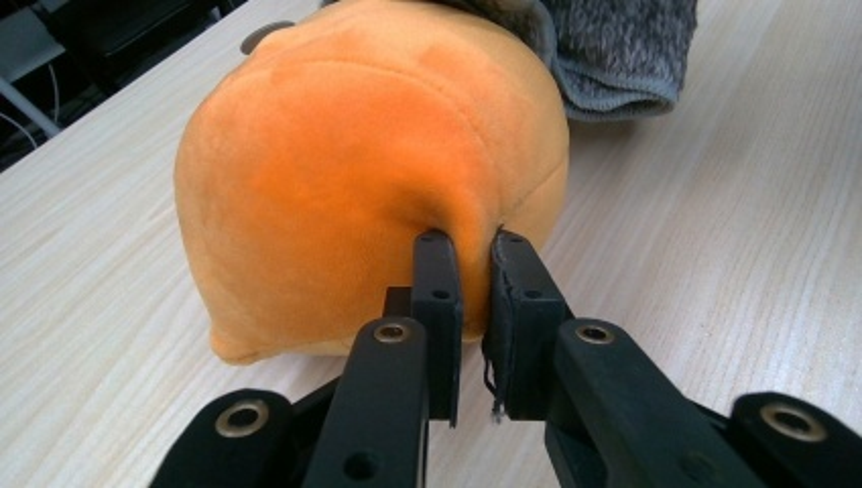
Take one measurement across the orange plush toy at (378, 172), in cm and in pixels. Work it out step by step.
Real span ~ 10.9 cm
Edges: (178, 193), (566, 154)
Span in the image = sqrt((566 - 178)**2 + (193 - 154)**2) = 390 px
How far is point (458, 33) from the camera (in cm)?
11.9
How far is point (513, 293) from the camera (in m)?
0.079
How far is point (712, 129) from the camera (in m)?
0.206
